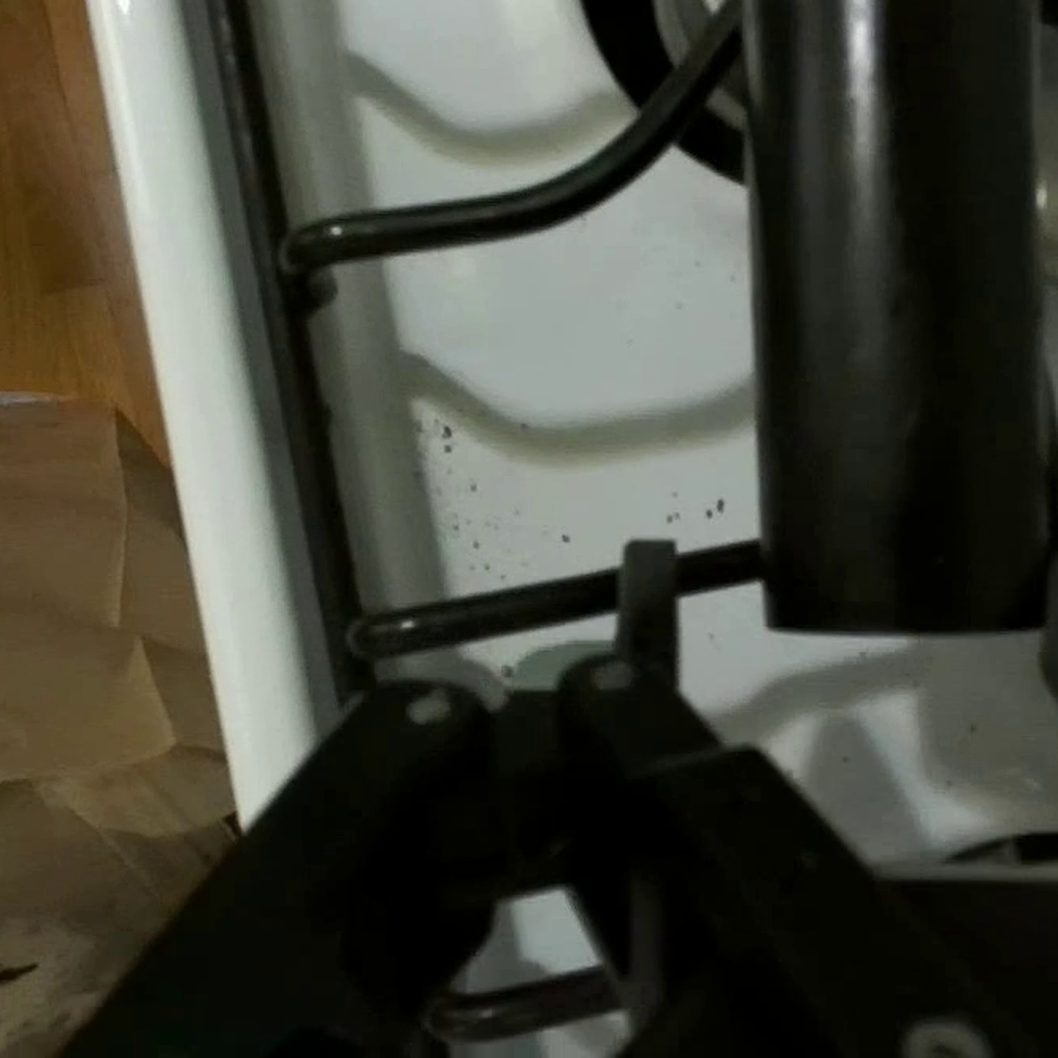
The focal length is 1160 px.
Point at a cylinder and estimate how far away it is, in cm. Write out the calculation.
Position in the image: (890, 0)
Edge pixels: (754, 280), (1037, 268)
Size in the image = √((1037 - 754)² + (280 - 268)²) = 283 px
Physical size ≈ 3.6 cm
Distance from the camera = focal length × physical size / size in the image = 1160 × 3.6 / 283 = 14.8 cm
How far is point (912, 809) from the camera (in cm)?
22.6
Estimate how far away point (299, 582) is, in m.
0.20
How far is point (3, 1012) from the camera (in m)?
0.35
